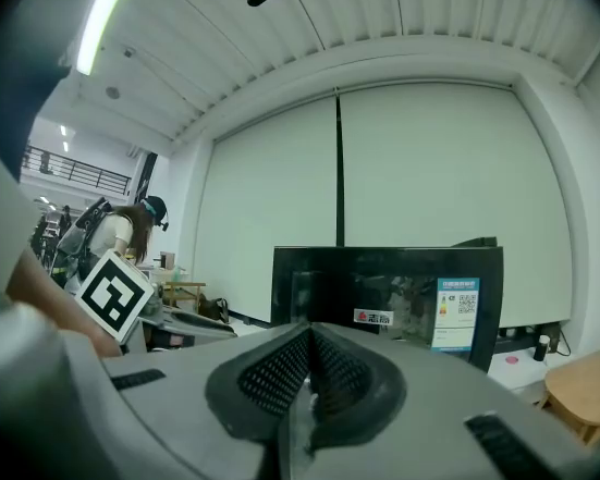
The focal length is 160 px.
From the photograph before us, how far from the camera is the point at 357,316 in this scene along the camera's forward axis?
0.216m

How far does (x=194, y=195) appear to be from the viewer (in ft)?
5.804

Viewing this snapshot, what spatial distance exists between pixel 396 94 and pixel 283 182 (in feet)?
3.998

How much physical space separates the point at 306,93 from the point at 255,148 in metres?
0.727

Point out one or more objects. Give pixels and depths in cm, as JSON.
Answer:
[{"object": "fridge", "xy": [386, 292], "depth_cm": 20.3}]

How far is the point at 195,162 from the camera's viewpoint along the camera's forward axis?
5.682 ft

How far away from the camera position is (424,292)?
178mm

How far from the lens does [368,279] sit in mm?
216

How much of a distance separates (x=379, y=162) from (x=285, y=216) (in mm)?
787

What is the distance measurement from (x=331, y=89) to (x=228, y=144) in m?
1.301

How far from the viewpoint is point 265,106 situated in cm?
139.2

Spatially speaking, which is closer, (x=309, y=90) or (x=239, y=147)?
(x=309, y=90)

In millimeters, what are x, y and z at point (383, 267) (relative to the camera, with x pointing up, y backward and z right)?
(-38, -209, 116)

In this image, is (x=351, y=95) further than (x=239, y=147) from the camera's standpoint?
No

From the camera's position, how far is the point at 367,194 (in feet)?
3.324

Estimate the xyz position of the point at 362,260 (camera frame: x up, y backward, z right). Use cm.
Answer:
(-3.0, -22.4, 8.9)

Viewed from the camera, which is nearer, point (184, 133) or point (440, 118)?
point (440, 118)

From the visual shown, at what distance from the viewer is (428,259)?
0.181 metres
